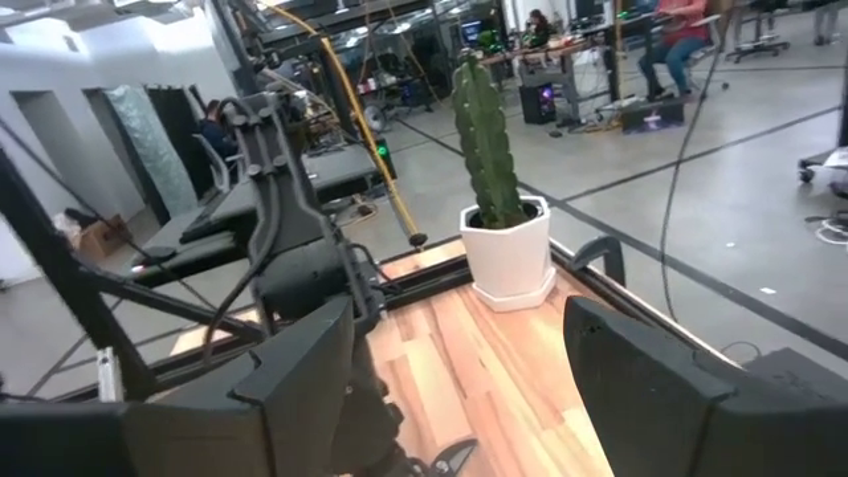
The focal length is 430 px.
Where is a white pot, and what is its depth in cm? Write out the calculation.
Position in the image: (508, 252)
Edge pixels: (469, 263), (548, 247)
Apparent size = √((548 - 469)² + (263 - 247)²) = 81 px
Real size ≈ 11.9 cm
Distance from the camera = focal length · real size / apparent size = 430 · 11.9 / 81 = 63.2 cm
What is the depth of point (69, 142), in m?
5.015
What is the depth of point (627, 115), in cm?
411.0
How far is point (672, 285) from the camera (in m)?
1.951
